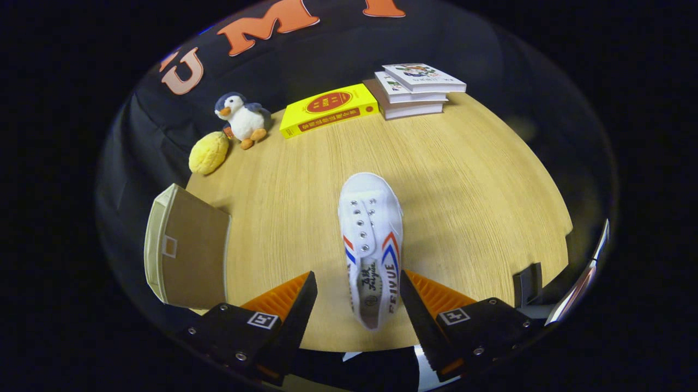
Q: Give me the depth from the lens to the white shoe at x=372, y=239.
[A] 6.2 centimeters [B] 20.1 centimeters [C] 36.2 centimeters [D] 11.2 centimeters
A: B
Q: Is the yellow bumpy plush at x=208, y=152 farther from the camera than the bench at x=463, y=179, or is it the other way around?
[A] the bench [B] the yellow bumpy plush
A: B
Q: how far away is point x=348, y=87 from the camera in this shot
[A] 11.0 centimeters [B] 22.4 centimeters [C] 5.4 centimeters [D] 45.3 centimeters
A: D
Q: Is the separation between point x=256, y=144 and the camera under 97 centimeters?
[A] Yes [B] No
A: A
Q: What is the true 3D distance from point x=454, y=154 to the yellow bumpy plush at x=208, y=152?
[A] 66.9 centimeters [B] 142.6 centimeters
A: A
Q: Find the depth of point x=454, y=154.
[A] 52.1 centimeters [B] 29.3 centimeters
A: B
